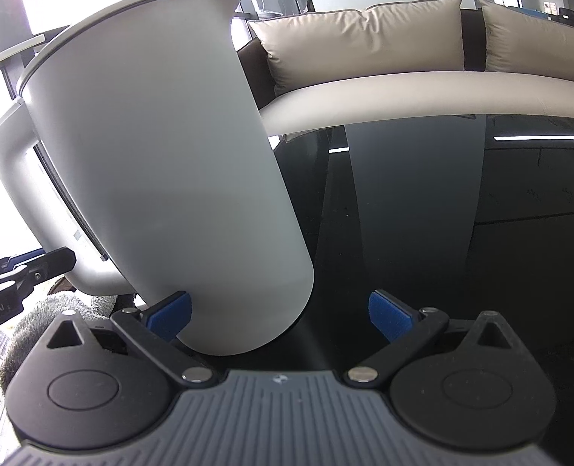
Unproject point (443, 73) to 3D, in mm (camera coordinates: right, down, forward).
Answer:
(684, -688, 929)

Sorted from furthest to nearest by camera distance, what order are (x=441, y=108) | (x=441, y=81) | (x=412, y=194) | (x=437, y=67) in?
(x=437, y=67) > (x=441, y=81) > (x=441, y=108) > (x=412, y=194)

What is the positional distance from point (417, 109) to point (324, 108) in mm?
298

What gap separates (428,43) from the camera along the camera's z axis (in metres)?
0.935

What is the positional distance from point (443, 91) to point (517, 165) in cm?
58.1

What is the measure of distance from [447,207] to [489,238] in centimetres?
6.5

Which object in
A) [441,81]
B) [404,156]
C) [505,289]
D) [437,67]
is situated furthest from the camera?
[437,67]

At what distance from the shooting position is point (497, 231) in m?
0.233

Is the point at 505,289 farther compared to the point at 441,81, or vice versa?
the point at 441,81

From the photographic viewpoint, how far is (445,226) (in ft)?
0.864

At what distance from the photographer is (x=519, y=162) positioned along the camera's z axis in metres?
0.300

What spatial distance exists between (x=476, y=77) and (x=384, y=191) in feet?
3.289

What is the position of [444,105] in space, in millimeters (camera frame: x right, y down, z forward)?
(455, -365, 654)

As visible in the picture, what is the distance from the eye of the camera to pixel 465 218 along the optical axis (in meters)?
0.262

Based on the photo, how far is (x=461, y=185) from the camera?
302 millimetres

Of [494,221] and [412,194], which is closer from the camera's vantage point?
[494,221]

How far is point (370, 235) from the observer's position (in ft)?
0.942

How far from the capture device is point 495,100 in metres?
0.604

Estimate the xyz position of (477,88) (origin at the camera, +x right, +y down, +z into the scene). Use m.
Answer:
(0.664, -0.498, 0.706)

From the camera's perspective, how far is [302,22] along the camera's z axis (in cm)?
101.8

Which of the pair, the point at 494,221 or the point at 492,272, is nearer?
the point at 492,272

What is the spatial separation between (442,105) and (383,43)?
1.873 feet

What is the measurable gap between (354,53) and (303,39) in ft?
0.773
